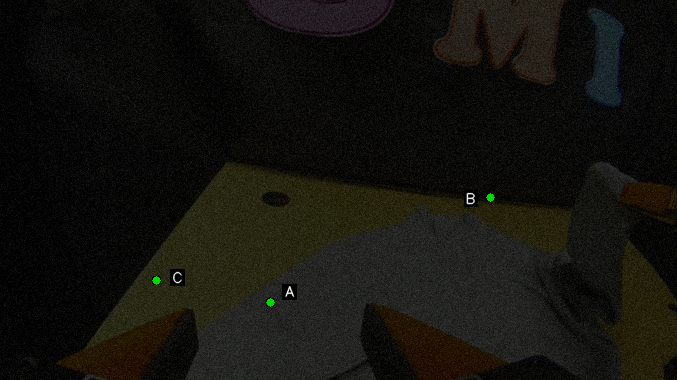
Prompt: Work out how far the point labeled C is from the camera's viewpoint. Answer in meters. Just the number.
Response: 0.336

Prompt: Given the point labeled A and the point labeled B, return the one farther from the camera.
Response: point labeled B

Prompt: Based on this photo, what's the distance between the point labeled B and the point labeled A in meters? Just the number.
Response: 0.587

